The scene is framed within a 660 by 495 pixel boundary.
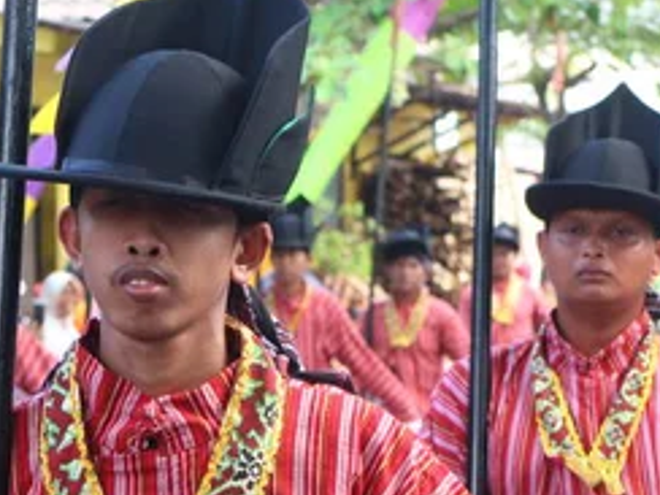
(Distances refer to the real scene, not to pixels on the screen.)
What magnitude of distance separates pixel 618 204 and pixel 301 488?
6.84 ft

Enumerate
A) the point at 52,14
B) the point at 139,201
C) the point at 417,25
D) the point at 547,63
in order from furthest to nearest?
the point at 547,63
the point at 52,14
the point at 417,25
the point at 139,201

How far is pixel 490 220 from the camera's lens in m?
4.46

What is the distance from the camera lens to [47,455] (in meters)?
3.32

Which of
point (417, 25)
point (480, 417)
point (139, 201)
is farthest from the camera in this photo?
point (417, 25)

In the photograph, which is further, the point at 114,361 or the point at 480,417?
the point at 480,417

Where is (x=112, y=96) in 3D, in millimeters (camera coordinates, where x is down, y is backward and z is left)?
(-194, -3176, 279)

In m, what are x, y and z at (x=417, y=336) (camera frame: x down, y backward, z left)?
(0.52, -14.39, -0.51)

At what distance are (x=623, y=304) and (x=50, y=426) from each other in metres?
2.13

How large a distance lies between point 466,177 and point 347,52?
11.7 m

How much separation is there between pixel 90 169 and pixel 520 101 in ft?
89.7

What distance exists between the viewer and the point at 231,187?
10.3ft

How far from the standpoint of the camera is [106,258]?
10.5 ft

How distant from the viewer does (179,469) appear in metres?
3.31

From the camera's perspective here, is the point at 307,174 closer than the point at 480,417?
No

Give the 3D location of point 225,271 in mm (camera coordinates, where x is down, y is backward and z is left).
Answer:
(32, -3273, 137)

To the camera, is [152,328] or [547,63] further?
[547,63]

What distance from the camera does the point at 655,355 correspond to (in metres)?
5.16

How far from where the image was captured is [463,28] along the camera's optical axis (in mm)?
20401

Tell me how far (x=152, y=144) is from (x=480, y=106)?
150 cm

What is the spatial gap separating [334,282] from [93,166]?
1503 centimetres

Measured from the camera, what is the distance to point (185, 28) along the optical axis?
336 centimetres

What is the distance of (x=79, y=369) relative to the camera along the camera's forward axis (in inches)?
134
